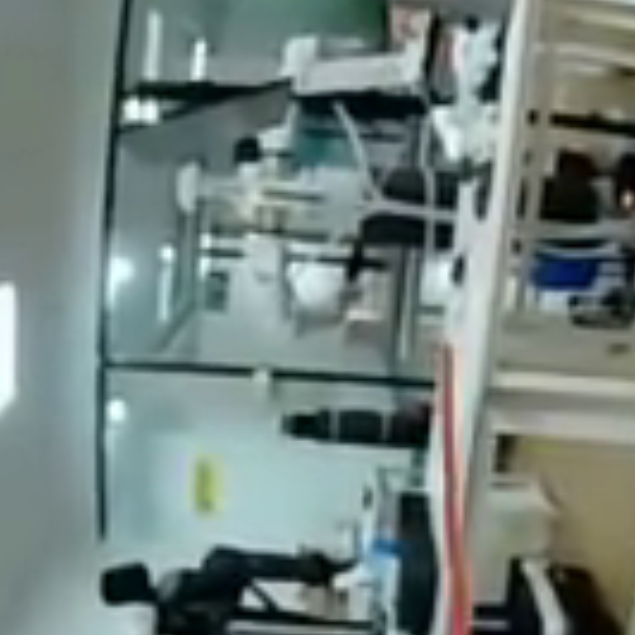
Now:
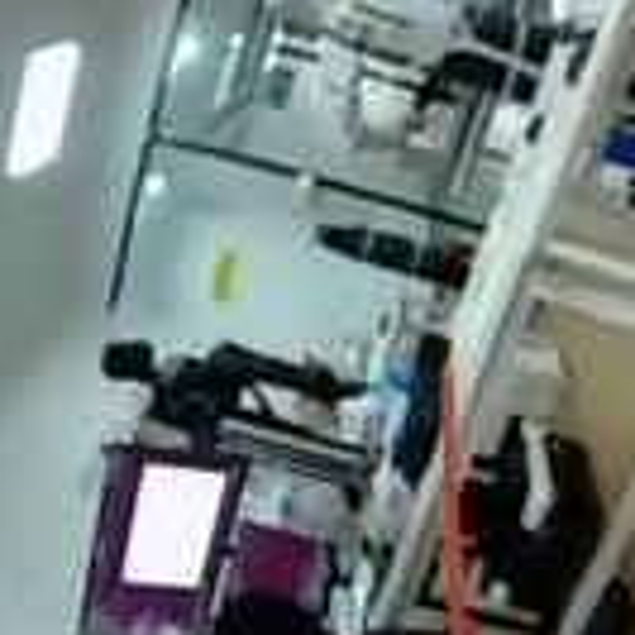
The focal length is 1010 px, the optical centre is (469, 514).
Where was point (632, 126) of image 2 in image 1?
[556, 247]
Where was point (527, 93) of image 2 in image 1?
[446, 238]
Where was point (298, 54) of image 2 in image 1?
[227, 254]
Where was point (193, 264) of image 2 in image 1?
[171, 481]
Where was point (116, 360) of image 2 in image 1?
[114, 586]
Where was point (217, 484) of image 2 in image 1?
out of view
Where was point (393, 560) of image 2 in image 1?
out of view
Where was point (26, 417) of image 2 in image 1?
out of view
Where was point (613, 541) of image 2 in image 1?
out of view
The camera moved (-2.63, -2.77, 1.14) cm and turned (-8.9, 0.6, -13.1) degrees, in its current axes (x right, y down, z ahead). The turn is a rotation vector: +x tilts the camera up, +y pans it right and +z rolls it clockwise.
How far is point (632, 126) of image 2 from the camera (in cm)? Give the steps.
Same point in image 1: (556, 247)
Lens distortion: too large to triangulate
Estimated depth ≈ 280.3 cm
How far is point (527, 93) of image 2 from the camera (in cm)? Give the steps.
Same point in image 1: (446, 238)
Lens distortion: too large to triangulate
Estimated depth ≈ 279.1 cm
